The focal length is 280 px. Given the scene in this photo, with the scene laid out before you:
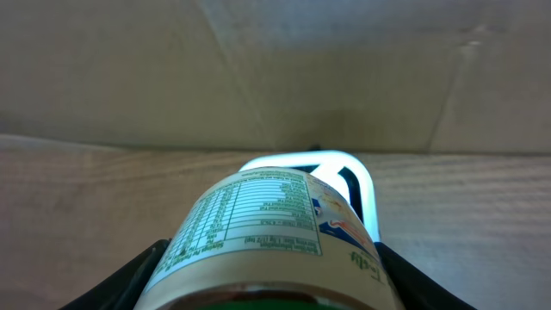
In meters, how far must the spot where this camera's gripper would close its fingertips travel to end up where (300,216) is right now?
0.030

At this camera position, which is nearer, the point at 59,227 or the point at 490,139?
the point at 490,139

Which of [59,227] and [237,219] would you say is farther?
[59,227]

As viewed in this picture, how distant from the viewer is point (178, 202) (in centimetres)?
28.7

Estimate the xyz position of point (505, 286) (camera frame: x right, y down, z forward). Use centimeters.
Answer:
(15.7, 8.9, 18.7)

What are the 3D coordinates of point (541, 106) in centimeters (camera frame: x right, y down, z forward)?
(16.9, -3.0, 17.4)

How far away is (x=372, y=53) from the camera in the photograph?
0.539 ft

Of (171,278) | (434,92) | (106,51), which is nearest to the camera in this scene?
(171,278)

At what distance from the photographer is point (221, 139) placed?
0.284 metres

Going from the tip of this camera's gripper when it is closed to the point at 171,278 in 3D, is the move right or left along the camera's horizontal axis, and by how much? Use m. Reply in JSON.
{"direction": "left", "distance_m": 0.022}

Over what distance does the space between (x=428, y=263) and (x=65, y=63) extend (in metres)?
0.328

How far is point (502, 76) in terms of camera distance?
16.1cm

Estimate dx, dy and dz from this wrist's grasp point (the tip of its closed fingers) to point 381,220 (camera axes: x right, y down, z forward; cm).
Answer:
(8.9, 2.0, 13.3)

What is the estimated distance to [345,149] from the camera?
258mm

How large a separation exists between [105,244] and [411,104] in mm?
312

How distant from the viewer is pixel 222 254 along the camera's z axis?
0.062 m

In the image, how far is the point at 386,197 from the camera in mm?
236

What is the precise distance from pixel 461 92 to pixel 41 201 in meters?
0.446

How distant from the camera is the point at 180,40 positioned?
0.182 m

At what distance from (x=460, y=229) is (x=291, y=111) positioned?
0.157m

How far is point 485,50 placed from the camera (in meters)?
0.150

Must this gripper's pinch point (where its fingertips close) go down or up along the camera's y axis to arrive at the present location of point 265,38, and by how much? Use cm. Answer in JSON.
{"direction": "up", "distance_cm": 10.4}

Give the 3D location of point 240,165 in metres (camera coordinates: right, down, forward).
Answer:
(-0.033, 0.012, 0.289)

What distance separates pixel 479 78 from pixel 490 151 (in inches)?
3.57

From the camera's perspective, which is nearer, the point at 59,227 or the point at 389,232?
the point at 389,232

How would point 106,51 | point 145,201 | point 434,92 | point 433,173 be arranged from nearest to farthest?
1. point 434,92
2. point 106,51
3. point 433,173
4. point 145,201

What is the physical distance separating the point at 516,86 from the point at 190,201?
27.3cm
